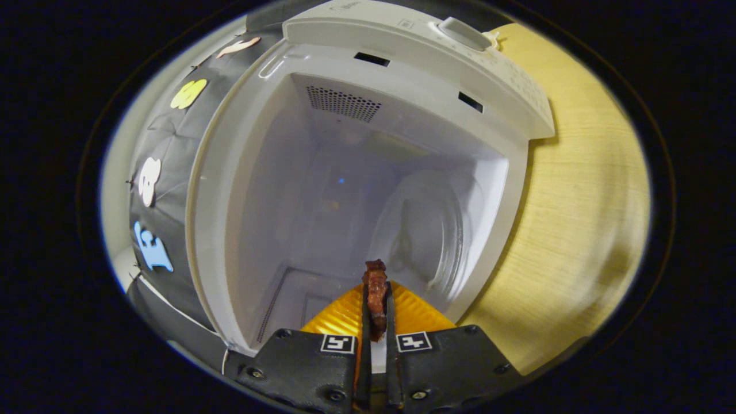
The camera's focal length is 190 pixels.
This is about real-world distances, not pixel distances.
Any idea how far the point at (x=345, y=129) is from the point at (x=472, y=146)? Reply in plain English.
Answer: About 14.1 cm apart.
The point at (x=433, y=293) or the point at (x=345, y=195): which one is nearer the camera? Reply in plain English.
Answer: The point at (x=433, y=293) is nearer the lens.
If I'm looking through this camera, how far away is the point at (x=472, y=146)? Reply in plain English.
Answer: About 12.8 cm from the camera.
